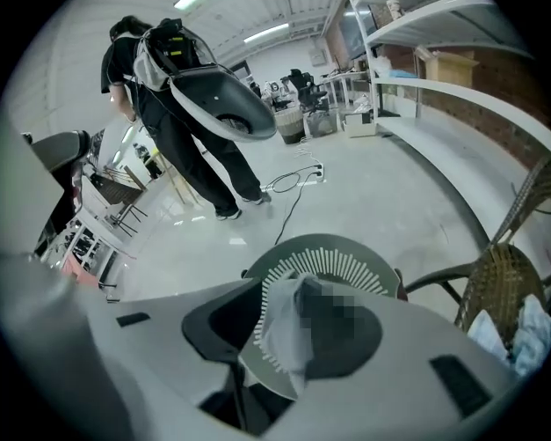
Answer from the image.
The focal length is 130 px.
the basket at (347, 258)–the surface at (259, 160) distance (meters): 1.590
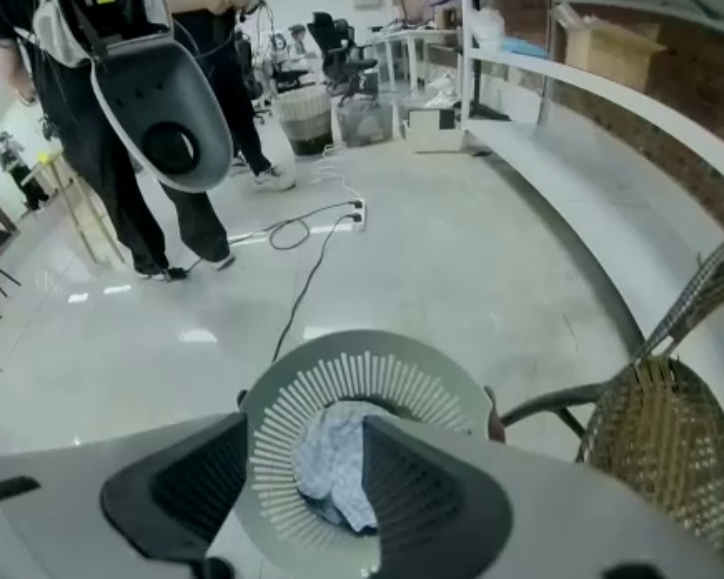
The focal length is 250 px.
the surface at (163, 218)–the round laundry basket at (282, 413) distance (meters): 1.704
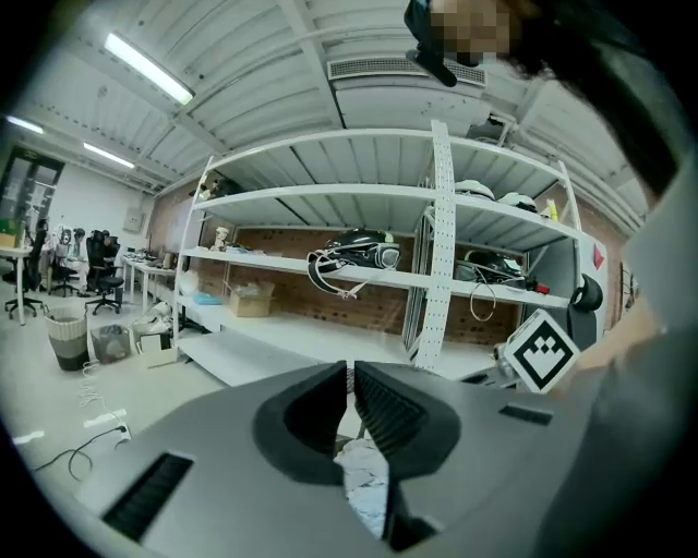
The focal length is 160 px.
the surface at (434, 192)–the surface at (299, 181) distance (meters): 1.284
